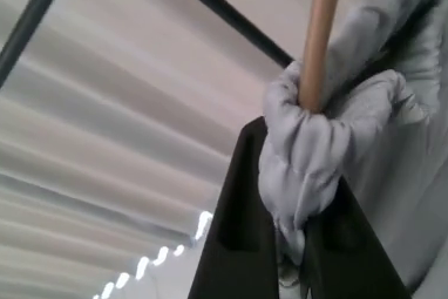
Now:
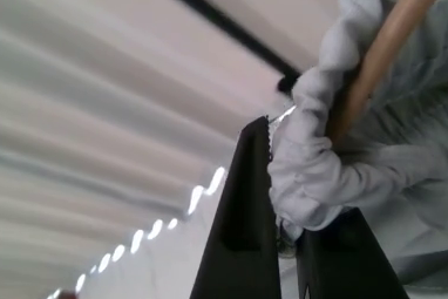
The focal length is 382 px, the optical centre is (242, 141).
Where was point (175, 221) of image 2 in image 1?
[181, 247]
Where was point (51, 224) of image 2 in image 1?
[57, 250]
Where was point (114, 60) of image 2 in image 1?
[130, 86]
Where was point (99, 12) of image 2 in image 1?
[118, 40]
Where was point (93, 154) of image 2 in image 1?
[104, 177]
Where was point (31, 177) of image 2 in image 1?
[42, 201]
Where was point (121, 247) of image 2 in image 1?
[125, 275]
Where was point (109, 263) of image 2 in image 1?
[113, 290]
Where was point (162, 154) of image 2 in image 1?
[171, 177]
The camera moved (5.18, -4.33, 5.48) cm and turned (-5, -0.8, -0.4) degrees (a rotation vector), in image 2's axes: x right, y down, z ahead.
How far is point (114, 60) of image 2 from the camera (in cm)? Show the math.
In image 1: (130, 86)
Lens distortion: small
Corrected for the turn = (130, 86) rotated by (5, 0.8, 0.4) degrees = (134, 51)
Shift in x = 134 - 114 = 20 px
Pixels from centre = 134 - 242 = -108 px
Depth = (focal length * move right - pixels from centre * move ahead) / shift = (382 * 5.18 - (-108) * 5.48) / 20 = (1978.76 - (-591.84)) / 20 = 2570.6 / 20 = 128.5 cm
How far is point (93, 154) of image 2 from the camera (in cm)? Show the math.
In image 1: (104, 177)
Lens distortion: small
Corrected for the turn = (104, 177) rotated by (5, 0.8, 0.4) degrees = (110, 143)
Shift in x = 110 - 93 = 17 px
Pixels from centre = 110 - 242 = -132 px
Depth = (focal length * move right - pixels from centre * move ahead) / shift = (382 * 5.18 - (-132) * 5.48) / 17 = (1978.76 - (-723.36)) / 17 = 2702.12 / 17 = 158.9 cm
